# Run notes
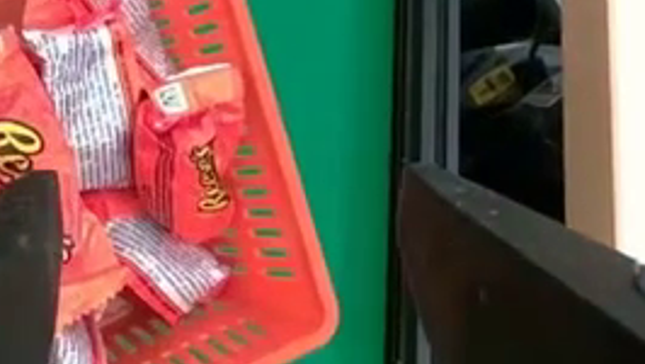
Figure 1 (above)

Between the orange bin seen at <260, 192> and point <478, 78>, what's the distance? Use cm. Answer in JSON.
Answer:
{"answer_cm": 67.7}
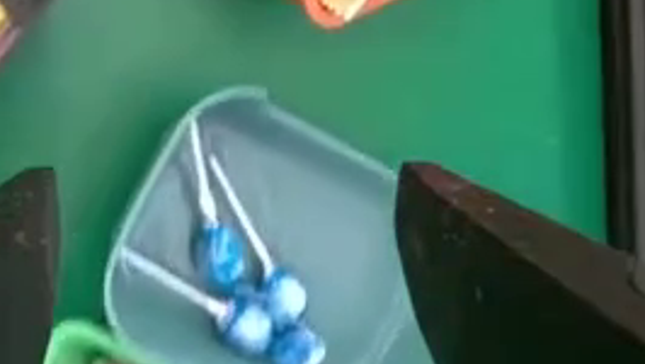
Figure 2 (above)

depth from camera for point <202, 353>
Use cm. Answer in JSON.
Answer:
{"answer_cm": 32.5}
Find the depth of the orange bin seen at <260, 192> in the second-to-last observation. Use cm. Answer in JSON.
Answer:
{"answer_cm": 26.1}
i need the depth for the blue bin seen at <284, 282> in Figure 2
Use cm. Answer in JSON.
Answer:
{"answer_cm": 34.3}
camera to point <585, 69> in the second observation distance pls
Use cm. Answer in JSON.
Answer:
{"answer_cm": 40.7}
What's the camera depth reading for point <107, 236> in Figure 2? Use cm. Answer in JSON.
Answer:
{"answer_cm": 32.8}
